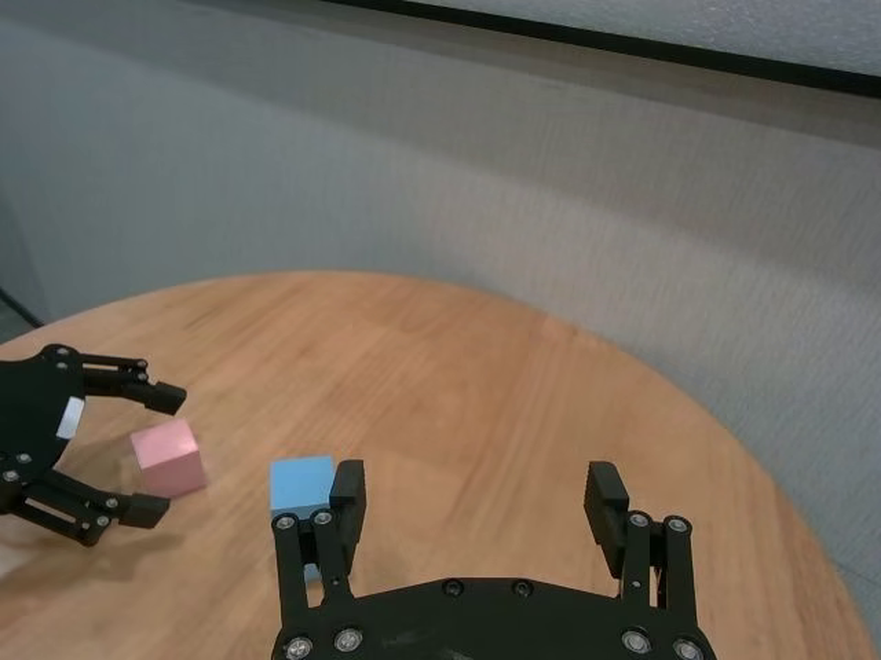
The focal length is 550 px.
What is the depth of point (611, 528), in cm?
14.6
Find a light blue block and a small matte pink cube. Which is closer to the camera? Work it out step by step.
Light blue block: pixel (300, 481), depth ≈ 25.7 cm
Small matte pink cube: pixel (167, 450), depth ≈ 30.1 cm
Depths: 25.7 < 30.1
Closer: light blue block
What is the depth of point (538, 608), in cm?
10.2
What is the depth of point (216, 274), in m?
0.898
